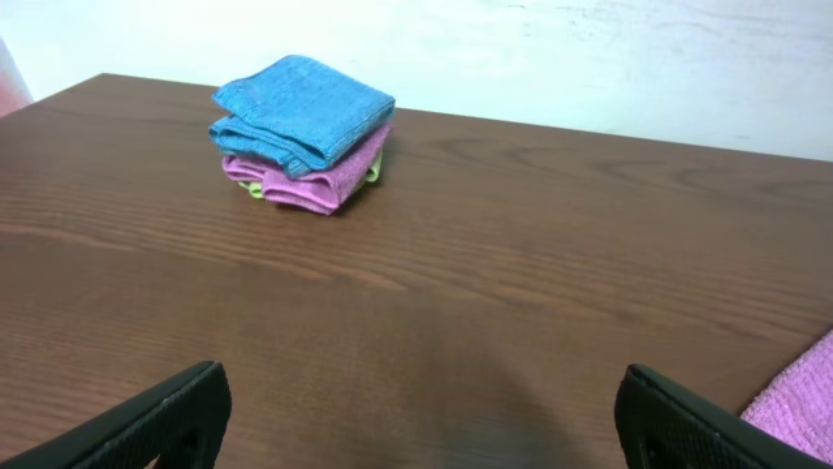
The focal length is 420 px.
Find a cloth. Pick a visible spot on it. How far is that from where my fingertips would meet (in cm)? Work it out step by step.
Where the fingertips would meet: pixel (415, 385), depth ≈ 9.5 cm
Cloth: pixel (305, 111), depth ≈ 37.6 cm
Ahead = object depth - fingertip depth = 37.6 - 9.5 = 28.1 cm
Right of the fingertips ≈ -10.1 cm
Down from the fingertips ≈ -14.4 cm
Distance = sqrt(ahead^2 + right^2 + down^2) = sqrt(28.1^2 + (-10.1)^2 + (-14.4)^2) = 33.2 cm
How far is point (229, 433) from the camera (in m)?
0.234
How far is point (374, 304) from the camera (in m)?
0.316
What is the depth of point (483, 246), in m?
0.377
